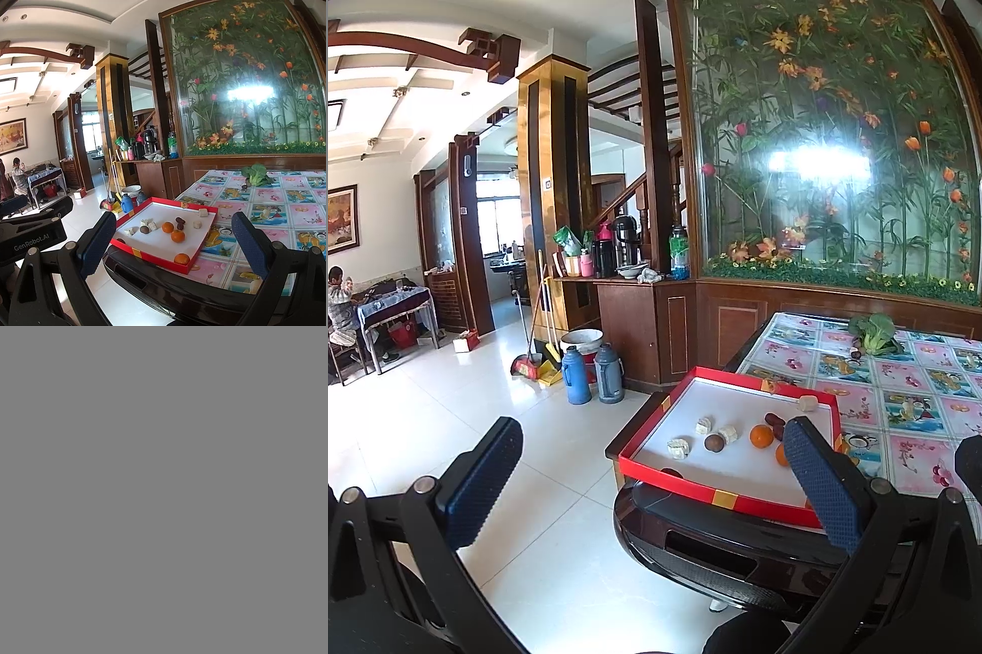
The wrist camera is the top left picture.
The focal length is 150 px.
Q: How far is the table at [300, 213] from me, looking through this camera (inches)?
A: 12.7 inches
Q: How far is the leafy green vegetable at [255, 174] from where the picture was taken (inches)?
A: 24.1 inches
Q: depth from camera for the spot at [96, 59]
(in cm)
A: 219.0 centimeters
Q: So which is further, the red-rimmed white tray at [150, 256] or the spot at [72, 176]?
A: the spot at [72, 176]
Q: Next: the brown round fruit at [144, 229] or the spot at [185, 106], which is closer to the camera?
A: the brown round fruit at [144, 229]
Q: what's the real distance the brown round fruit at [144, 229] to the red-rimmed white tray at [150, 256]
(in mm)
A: 114 millimeters
